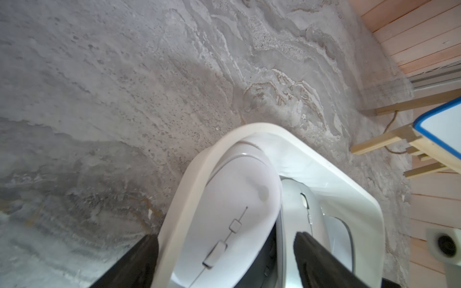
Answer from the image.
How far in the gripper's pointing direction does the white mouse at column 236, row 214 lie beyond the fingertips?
0.006 m in the pointing direction.

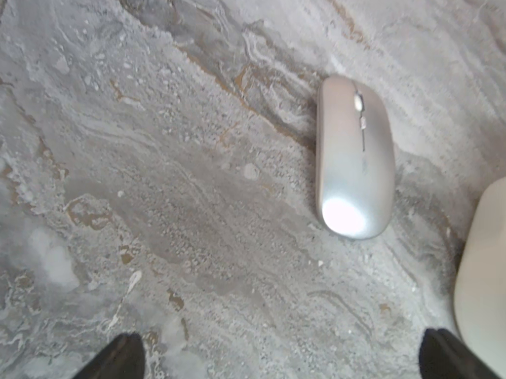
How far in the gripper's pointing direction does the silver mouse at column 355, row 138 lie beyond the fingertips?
0.137 m in the pointing direction.

